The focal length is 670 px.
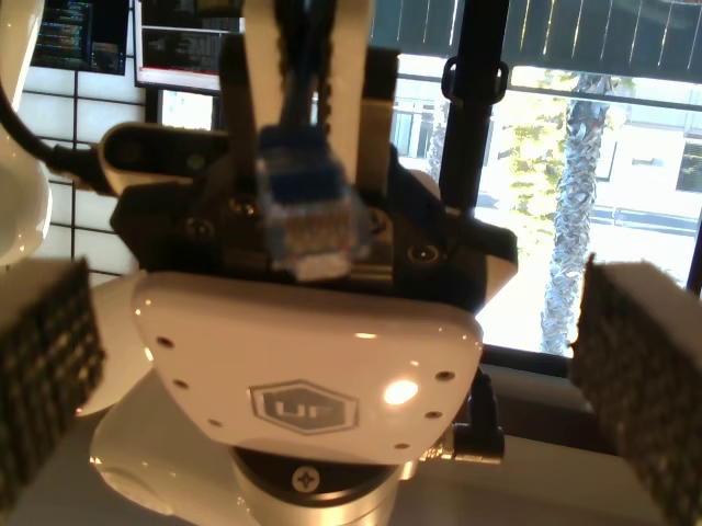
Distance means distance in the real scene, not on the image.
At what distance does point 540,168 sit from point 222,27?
182.9 cm

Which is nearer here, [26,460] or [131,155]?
[26,460]

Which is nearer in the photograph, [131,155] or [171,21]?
[131,155]

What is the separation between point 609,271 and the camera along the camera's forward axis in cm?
12.5

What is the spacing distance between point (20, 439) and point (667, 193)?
3.302 meters

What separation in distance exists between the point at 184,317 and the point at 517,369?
2139mm

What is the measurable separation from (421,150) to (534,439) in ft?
5.028

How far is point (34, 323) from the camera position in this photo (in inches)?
4.20

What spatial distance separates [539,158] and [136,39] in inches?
76.63

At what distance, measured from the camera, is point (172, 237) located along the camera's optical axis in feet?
0.644

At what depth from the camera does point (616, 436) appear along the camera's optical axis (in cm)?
11.1

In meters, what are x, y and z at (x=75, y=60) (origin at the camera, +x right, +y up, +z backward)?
(-0.875, 0.661, -2.157)

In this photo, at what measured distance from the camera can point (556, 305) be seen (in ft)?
9.158

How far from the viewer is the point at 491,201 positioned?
10.935 ft

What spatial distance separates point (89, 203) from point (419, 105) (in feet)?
4.897

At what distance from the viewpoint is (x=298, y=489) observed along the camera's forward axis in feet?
0.837

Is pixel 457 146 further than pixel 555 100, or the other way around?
pixel 555 100

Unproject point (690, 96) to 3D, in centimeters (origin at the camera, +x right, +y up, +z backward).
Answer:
(147.1, 73.2, -289.8)

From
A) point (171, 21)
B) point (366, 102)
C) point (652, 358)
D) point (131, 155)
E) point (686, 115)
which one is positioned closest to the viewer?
point (652, 358)

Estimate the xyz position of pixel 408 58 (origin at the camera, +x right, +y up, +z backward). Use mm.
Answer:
(286, 995, -3197)

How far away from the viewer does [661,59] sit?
2924 mm

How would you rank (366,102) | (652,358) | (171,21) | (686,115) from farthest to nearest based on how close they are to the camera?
1. (686,115)
2. (171,21)
3. (366,102)
4. (652,358)

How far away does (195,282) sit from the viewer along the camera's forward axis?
0.636ft
